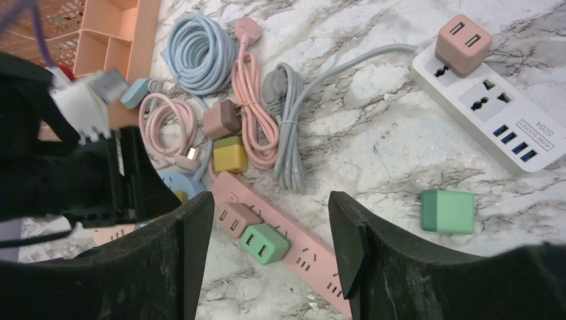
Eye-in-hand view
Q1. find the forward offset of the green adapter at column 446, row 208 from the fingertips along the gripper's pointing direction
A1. Looks like 5.9 cm.

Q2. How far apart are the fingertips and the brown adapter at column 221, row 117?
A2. It's 25.7 cm.

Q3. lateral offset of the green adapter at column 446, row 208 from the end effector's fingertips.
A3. 16.3 cm right, approximately.

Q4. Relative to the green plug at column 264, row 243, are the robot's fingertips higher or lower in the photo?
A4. In the photo, the robot's fingertips appear higher than the green plug at column 264, row 243.

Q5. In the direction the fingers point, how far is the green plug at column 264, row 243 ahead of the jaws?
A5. Something like 4.3 cm.

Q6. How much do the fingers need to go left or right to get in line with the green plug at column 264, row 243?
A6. Estimate: 1.3 cm left.

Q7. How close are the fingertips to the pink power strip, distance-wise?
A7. I estimate 19.5 cm.

